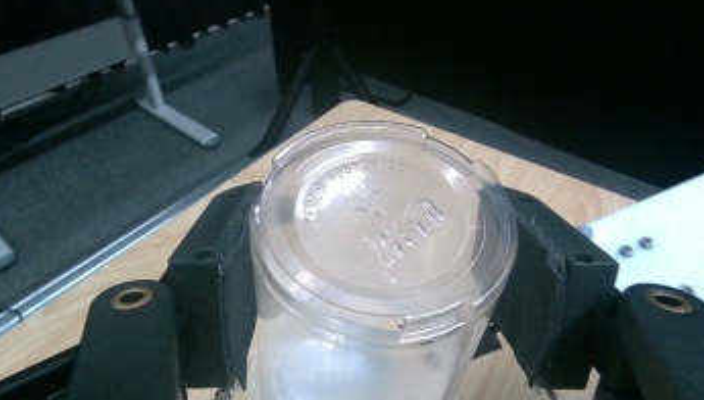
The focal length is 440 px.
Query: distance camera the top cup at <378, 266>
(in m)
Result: The range from the camera to the top cup at <378, 266> is 0.08 m.
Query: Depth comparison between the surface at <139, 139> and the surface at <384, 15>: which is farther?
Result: In terms of distance to the camera, between the surface at <139, 139> and the surface at <384, 15> the larger belongs to the surface at <139, 139>.
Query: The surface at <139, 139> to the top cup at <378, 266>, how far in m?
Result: A string stretched from the surface at <139, 139> to the top cup at <378, 266> would measure 1.72 m.
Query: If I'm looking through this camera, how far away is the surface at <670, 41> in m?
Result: Seen from the camera, the surface at <670, 41> lies at a depth of 0.97 m.
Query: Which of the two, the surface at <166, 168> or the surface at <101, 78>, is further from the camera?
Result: Of the surface at <166, 168> and the surface at <101, 78>, the more remote from the camera is the surface at <101, 78>.
